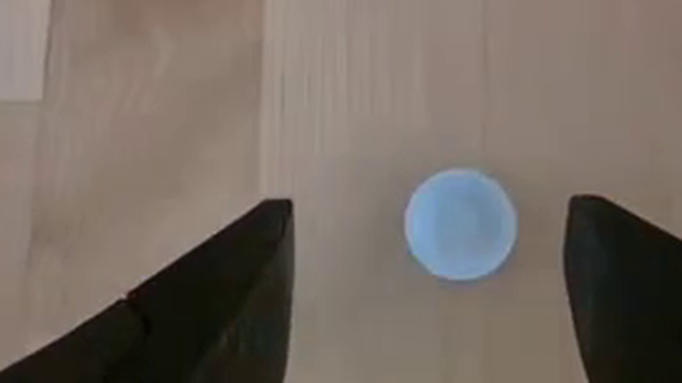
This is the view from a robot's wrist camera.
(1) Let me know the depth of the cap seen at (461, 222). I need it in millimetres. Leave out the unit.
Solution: 125
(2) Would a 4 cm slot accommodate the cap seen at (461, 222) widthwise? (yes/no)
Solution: Yes.
